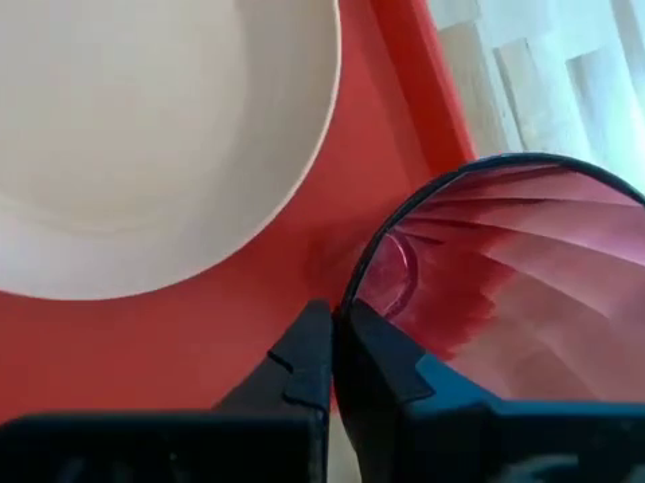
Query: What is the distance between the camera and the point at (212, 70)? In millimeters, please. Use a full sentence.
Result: From the viewpoint of this photo, the point at (212, 70) is 239 millimeters away.
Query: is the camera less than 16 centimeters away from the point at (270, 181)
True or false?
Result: false
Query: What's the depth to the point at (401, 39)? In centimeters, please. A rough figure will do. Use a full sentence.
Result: The estimated depth of the point at (401, 39) from the camera is 26 centimeters.
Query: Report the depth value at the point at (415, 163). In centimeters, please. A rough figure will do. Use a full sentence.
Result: The point at (415, 163) has a depth from the camera of 27 centimeters.
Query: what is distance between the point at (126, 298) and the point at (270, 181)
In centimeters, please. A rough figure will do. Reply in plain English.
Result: Straight-line distance, the point at (126, 298) to the point at (270, 181): 11 centimeters.
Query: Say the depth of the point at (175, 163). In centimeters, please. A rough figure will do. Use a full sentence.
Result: The range from the camera to the point at (175, 163) is 24 centimeters.
